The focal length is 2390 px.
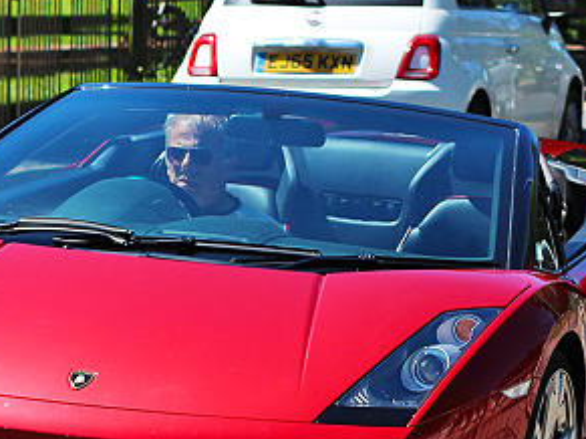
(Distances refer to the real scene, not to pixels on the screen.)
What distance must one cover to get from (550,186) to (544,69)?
10.2 metres

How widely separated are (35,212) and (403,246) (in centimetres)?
100

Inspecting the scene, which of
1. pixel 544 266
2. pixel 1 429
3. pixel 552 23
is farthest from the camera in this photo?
pixel 552 23

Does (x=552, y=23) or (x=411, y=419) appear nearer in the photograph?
(x=411, y=419)

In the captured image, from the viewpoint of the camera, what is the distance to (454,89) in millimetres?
15342

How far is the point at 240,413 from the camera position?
5.39 m

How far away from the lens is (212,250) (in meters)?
6.12

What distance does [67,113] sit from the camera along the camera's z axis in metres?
6.94

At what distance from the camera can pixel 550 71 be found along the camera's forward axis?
17.1 meters

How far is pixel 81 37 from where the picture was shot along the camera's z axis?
790 inches

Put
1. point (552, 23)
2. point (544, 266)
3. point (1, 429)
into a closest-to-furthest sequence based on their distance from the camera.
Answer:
1. point (1, 429)
2. point (544, 266)
3. point (552, 23)

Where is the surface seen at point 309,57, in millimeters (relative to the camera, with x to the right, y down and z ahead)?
(103, -1045, 15475)

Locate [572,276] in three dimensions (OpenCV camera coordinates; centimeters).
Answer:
(74, 15, 632)

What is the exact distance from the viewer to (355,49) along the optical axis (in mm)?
15457

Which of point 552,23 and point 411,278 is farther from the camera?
point 552,23

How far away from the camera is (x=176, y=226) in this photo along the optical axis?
6.31 meters

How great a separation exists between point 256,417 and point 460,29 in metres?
10.4

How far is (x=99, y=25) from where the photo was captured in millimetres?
20570

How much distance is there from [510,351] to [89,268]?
107 cm

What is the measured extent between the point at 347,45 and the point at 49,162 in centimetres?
893

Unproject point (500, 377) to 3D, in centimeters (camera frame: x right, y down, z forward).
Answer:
(48, 37, 556)

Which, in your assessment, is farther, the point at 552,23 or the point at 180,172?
the point at 552,23

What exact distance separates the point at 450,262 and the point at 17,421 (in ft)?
4.42
